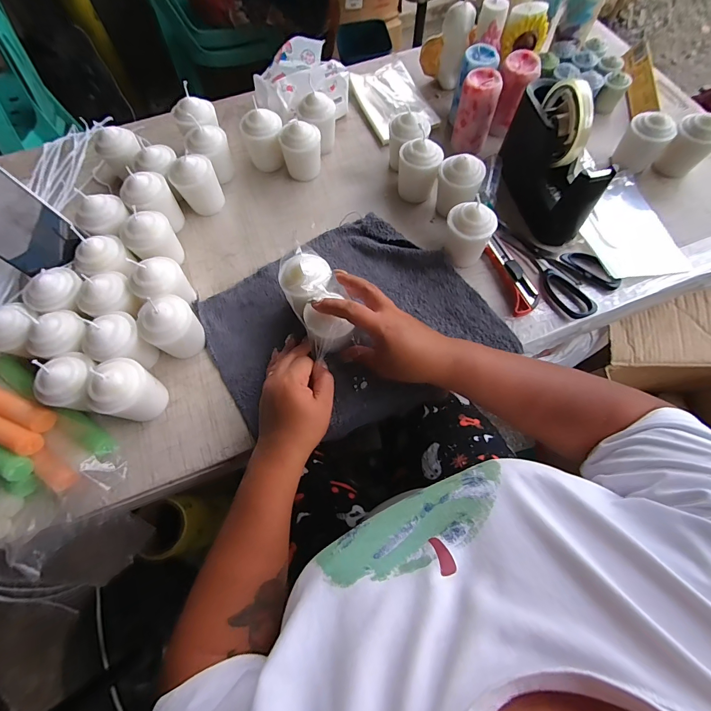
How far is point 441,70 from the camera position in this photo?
23.32 inches

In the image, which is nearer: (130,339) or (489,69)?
(130,339)

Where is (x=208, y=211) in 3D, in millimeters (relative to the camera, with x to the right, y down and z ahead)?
(-209, -205, 506)

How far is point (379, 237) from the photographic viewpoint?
481 millimetres

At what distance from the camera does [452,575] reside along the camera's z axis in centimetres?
22.6

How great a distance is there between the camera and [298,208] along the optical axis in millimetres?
517

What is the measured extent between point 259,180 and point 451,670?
0.588m

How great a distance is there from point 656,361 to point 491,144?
41.5 cm

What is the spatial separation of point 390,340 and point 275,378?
0.395ft

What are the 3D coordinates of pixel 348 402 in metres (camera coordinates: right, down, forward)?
(-0.008, 0.053, 0.401)

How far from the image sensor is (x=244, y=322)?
0.444m

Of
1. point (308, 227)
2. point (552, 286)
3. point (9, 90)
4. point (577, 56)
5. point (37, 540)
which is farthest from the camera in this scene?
point (9, 90)

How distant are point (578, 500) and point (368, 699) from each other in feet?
0.561

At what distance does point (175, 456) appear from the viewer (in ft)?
1.266

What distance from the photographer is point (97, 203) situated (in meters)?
0.427

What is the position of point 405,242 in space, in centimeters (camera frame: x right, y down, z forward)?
(6.6, -14.9, 46.8)

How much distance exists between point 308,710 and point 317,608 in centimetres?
5.1

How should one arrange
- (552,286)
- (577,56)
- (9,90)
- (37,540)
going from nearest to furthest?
(37,540) → (552,286) → (577,56) → (9,90)

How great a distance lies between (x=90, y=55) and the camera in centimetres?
132.4

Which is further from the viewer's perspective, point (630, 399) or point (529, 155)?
point (529, 155)

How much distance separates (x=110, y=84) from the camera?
1406mm

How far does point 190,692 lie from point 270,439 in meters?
0.186
